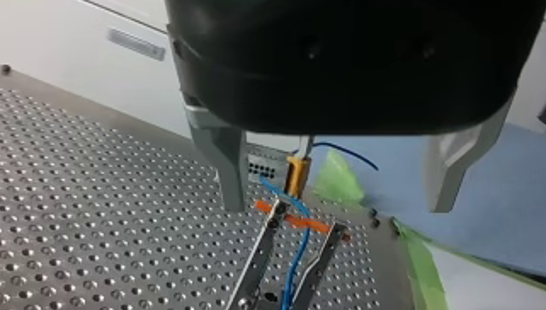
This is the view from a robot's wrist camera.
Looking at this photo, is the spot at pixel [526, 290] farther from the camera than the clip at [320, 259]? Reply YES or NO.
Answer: YES
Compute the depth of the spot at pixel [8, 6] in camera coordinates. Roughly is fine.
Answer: I'd say 113 centimeters.
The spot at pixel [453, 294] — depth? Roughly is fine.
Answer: I'd say 56 centimeters.
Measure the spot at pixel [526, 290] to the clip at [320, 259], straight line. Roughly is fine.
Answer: About 56 centimeters apart.
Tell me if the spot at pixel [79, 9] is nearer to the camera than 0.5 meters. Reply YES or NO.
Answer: NO
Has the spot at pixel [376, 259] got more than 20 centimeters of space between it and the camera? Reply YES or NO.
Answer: YES
